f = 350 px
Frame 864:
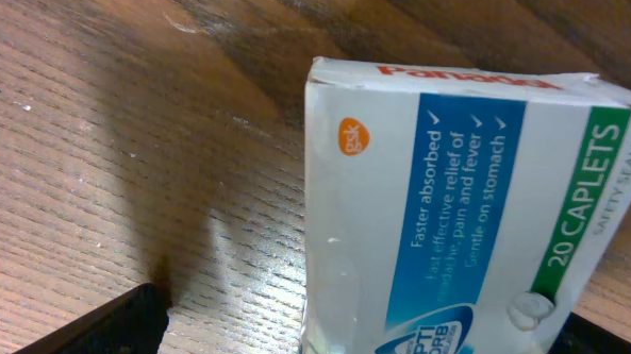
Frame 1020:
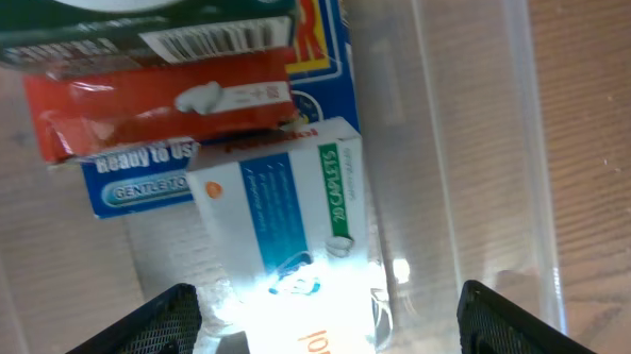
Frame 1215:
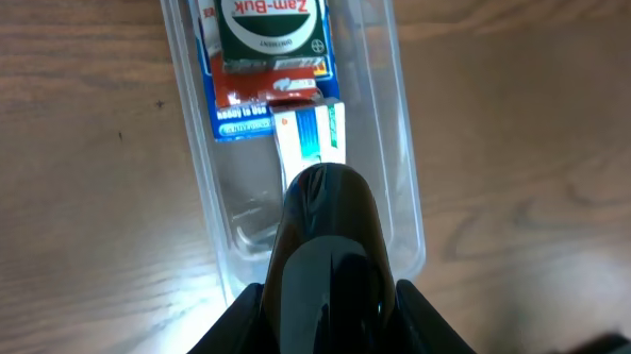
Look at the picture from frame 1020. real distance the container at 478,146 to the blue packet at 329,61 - 3.7 inches.
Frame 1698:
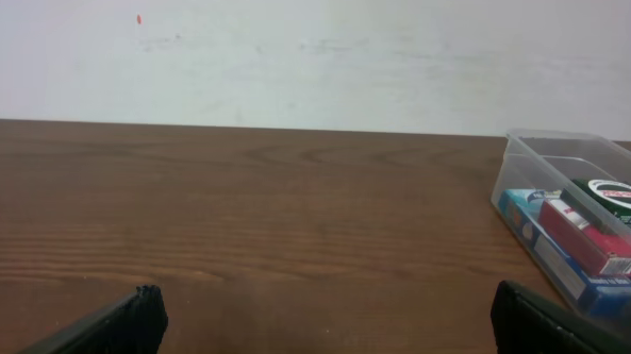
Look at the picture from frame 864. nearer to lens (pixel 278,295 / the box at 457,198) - The box at 457,198.
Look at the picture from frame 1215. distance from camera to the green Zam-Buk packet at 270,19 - 7.9 inches.
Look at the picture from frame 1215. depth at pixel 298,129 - 9.3 inches.
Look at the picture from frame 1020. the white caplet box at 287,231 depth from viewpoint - 4.0 inches.
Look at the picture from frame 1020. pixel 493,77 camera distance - 6.8 inches.
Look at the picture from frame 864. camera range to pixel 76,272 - 3.8 inches.
